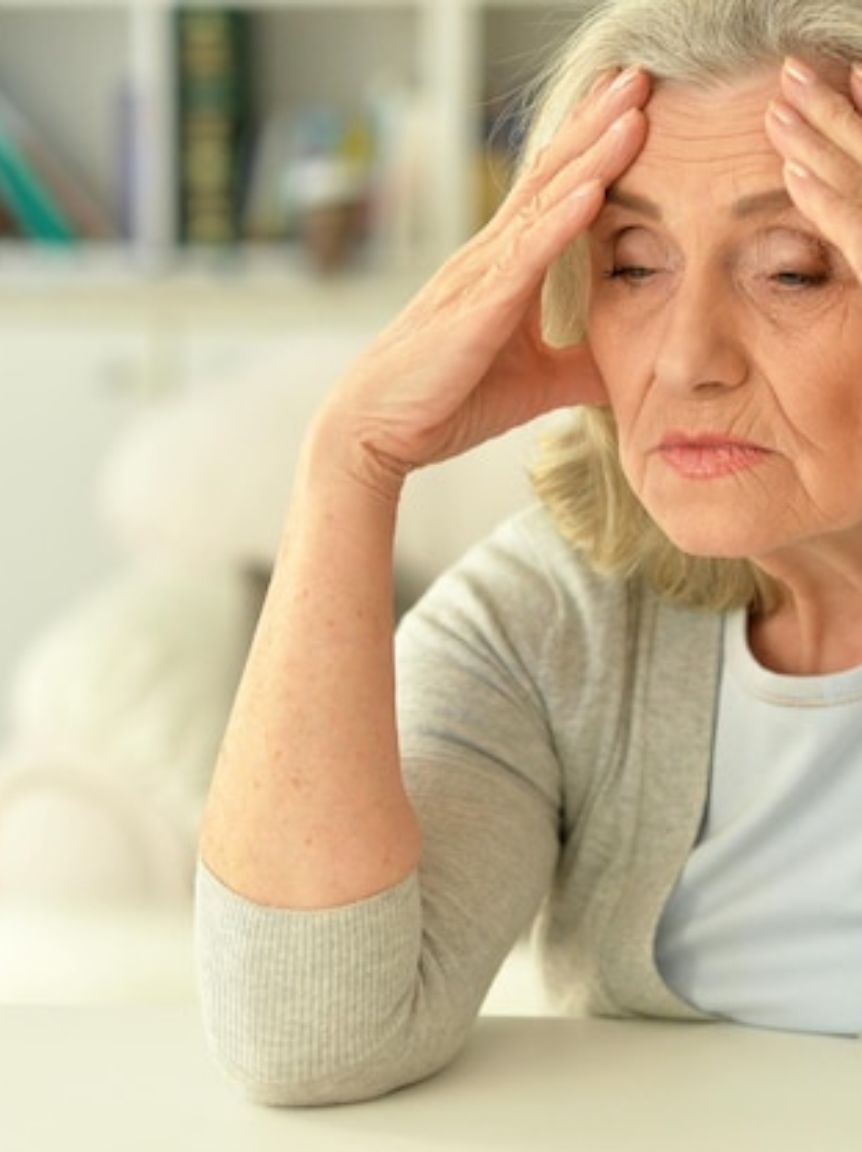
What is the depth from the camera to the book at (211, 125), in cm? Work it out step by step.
Edge pixels: (215, 9), (215, 244)
Physical size parallel to the image plane ≈ 35.2 cm
Size in pixels = 244 − 9 = 235 px
Focal length ≈ 2770 px
Depth = focal length × physical size ÷ size in pixels = 2770 × 35.2 ÷ 235 = 414.9 cm
